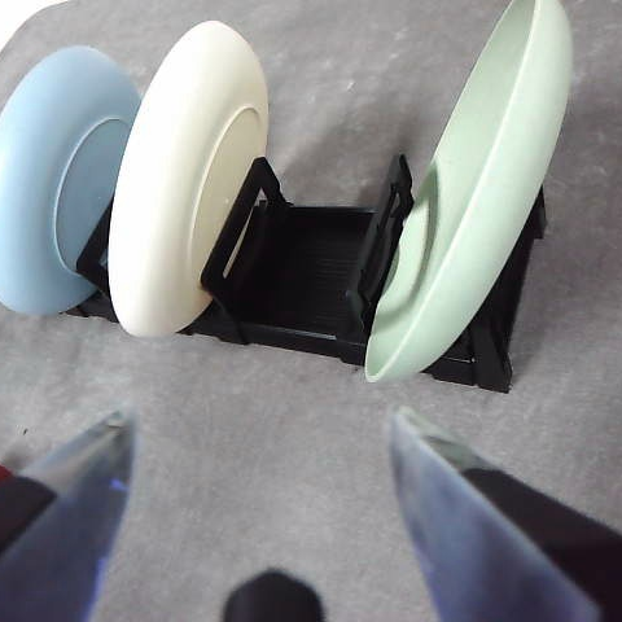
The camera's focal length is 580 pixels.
Measure the gap from the fingertips to the sage-green plate at [494, 152]. Reply in plain English. Answer: Distance from the claw tips to the sage-green plate at [494, 152] is estimated at 127 millimetres.
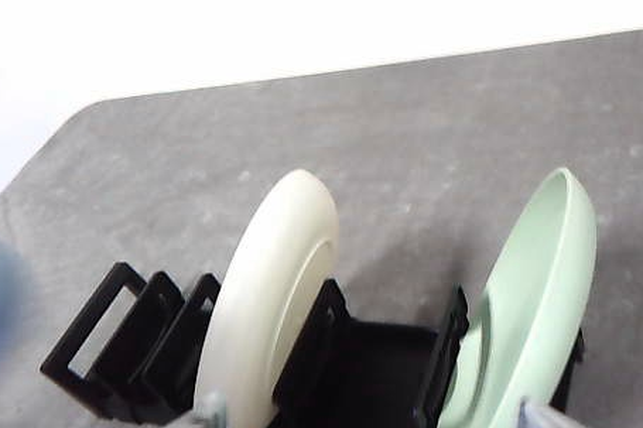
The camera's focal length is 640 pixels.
Measure the gap from the fingertips to the sage-green plate at [551, 283]. Reply in plain English. Answer: Distance from the claw tips to the sage-green plate at [551, 283] is estimated at 163 millimetres.
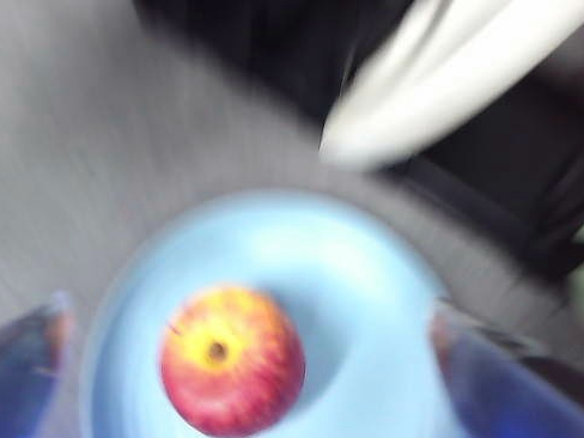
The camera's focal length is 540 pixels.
Measure the gap from the fingertips to the apple at [232, 360]. Reply in plain English. Answer: Distance from the claw tips to the apple at [232, 360] is estimated at 115 millimetres.
